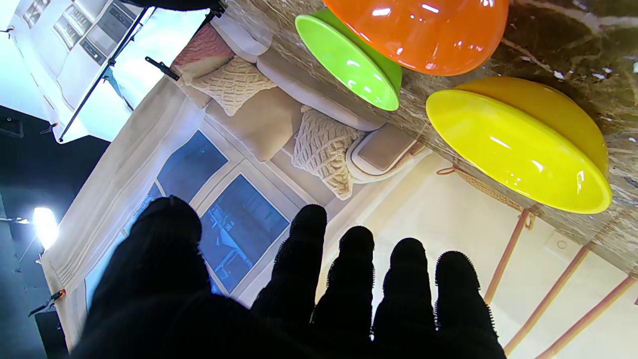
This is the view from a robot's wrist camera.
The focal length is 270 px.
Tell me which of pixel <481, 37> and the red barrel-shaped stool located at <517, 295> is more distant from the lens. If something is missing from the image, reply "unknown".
unknown
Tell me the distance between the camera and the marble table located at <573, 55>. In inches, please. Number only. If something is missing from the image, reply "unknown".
6.2
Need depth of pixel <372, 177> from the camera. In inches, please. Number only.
22.8
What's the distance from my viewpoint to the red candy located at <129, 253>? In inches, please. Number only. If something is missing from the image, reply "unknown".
unknown
